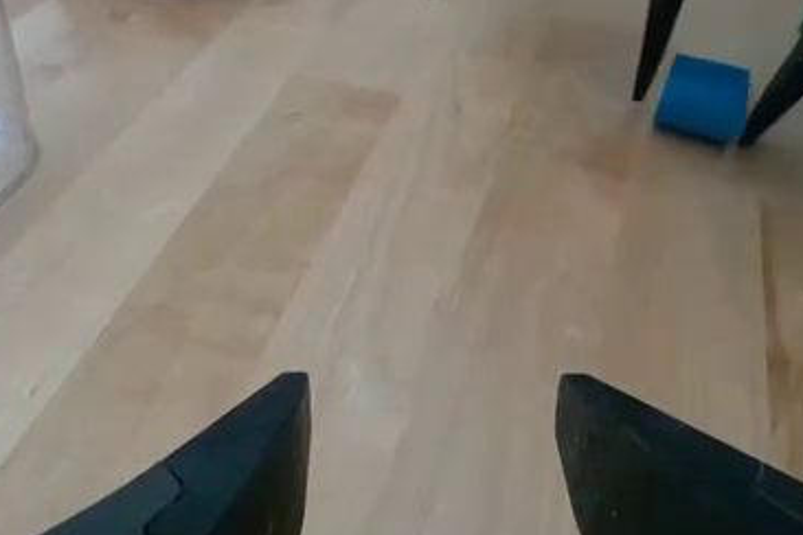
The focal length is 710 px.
> For a two-finger grasp, how wide is the small blue block at (703, 106) in metres? Answer in a sentence.
The real width of the small blue block at (703, 106) is roughly 0.031 metres.
> Looking at this photo, what's the depth of the small blue block at (703, 106) in metres? Answer in a sentence.
The depth of the small blue block at (703, 106) is 0.265 metres.
